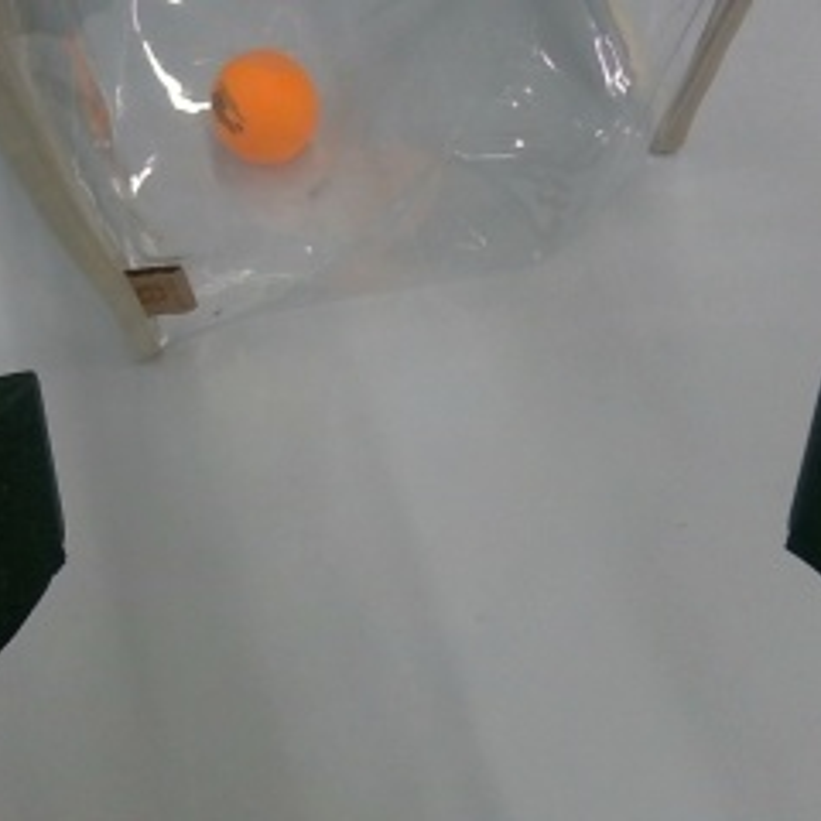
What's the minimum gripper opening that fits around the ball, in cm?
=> 4.2 centimeters
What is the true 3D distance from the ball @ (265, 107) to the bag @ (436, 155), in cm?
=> 7.0 centimeters
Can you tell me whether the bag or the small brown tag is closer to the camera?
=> the small brown tag
